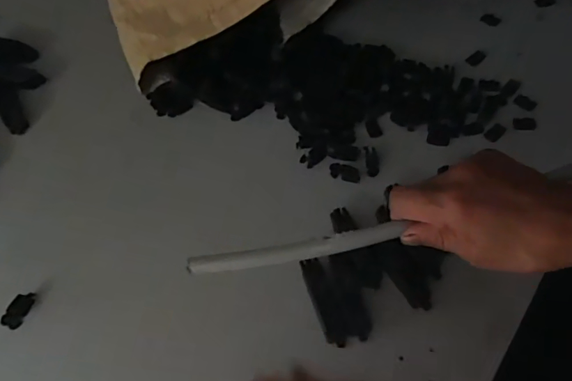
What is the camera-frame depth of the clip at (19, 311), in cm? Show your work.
Edge pixels: (34, 292), (8, 330)
True span across the view ≈ 3.7 cm
Span in pixels = √((34 − 8)² + (330 − 292)²) = 46 px
Focal length ≈ 510 px
Depth = focal length × true span ÷ span in pixels = 510 × 3.7 ÷ 46 = 41.0 cm
